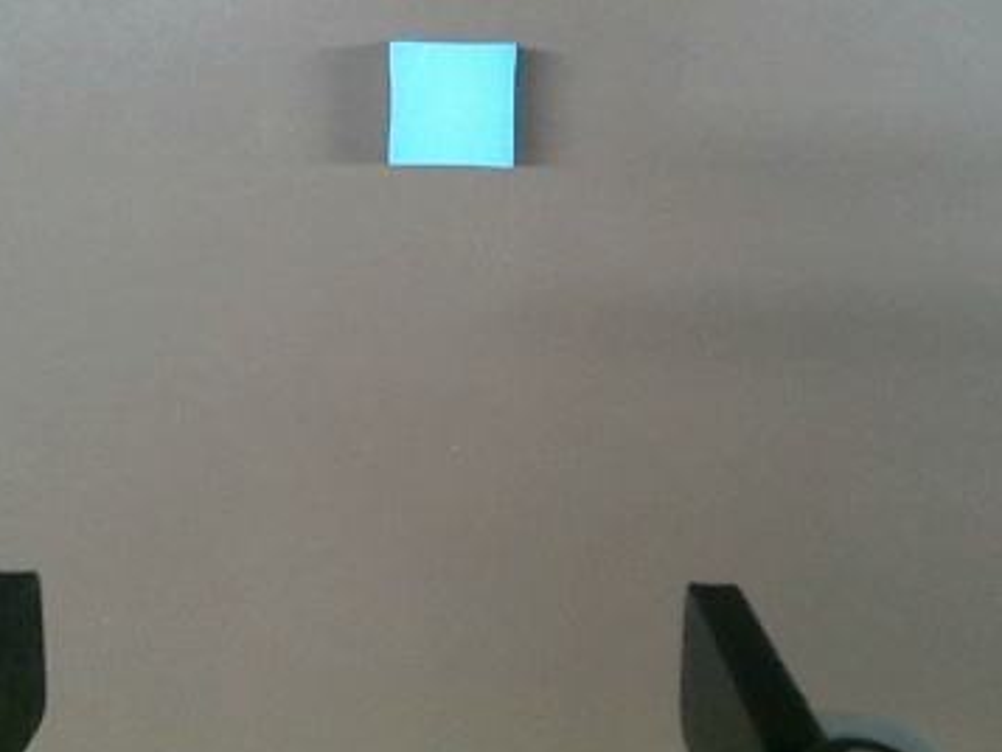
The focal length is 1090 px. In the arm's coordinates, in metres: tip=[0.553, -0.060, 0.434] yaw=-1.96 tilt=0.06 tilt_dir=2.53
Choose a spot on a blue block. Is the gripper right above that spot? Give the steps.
Blue block: pixel (453, 105)
Spot straight below the gripper: (424, 233)
Gap right in the picture ~ 0.016 m
Gap up in the picture ~ 0.071 m
Picture right, in the arm's axes = (cos(yaw), sin(yaw)) = (cos(-1.96), sin(-1.96)) = (-0.379, -0.925)
Picture up, in the arm's axes = (-sin(yaw), cos(yaw)) = (0.925, -0.379)
Move = gap right * picture right + gap up * picture up = 0.016 * (-0.379, -0.925) + 0.071 * (0.925, -0.379) = (0.060, -0.042) m
Goal = tip + move = (0.553, -0.060) + (0.060, -0.042) = (0.613, -0.102) m
Distance to move = sqrt(0.060**2 + (-0.042)**2) = 0.073 m
Lined up (within 0.02 m)? 0.073 >= 0.02, so no
